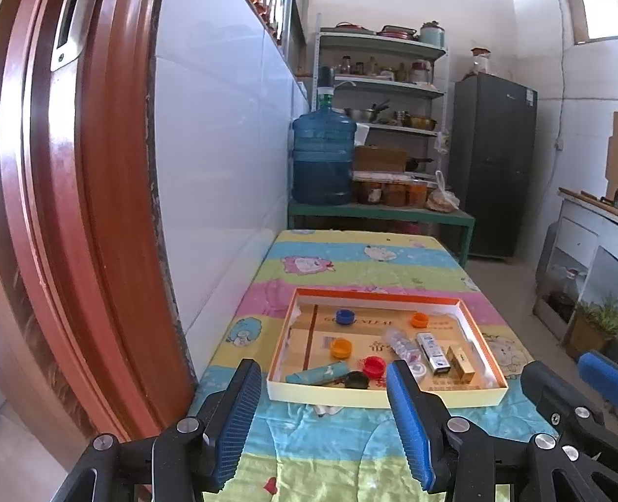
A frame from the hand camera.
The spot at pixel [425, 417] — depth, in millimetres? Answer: about 76 mm
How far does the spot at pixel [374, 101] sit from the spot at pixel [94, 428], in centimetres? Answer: about 264.0 cm
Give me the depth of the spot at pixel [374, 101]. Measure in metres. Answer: about 2.286 m
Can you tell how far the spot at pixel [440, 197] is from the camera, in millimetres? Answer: about 1237 mm
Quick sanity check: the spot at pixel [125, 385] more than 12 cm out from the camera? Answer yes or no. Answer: yes
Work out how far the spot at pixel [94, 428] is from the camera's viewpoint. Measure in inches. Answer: about 12.6 in
